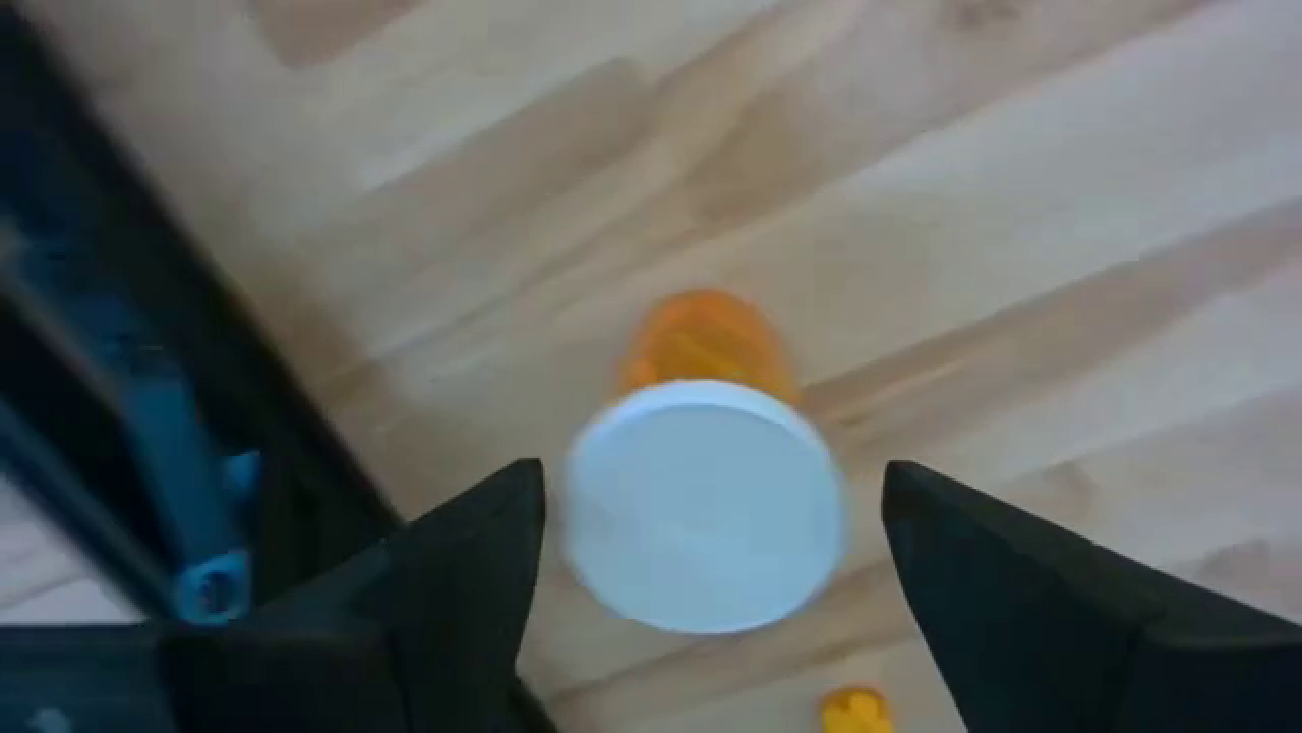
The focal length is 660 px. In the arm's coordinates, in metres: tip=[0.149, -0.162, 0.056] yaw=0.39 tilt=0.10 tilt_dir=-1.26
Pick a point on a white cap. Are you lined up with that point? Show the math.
White cap: pixel (702, 512)
Where the gripper would land: (717, 487)
Offset right in the image ≈ -0.004 m
Offset up in the image ≈ -0.001 m
Image right, in the arm's axes = (cos(yaw), sin(yaw)) = (cos(0.39), sin(0.39)) = (0.925, 0.380)
Image up, in the arm's axes = (-sin(yaw), cos(yaw)) = (-0.380, 0.925)
Move = offset right * image right + offset up * image up = -0.004 * (0.925, 0.380) + (-0.001) * (-0.380, 0.925) = (-0.003, -0.002) m
New position = tip + move = (0.149, -0.162) + (-0.003, -0.002) = (0.146, -0.164) m
Distance to move = sqrt((-0.003)^2 + (-0.002)^2) = 0.004 m
Lined up (within 0.02 m)? 0.004 < 0.02, so yes
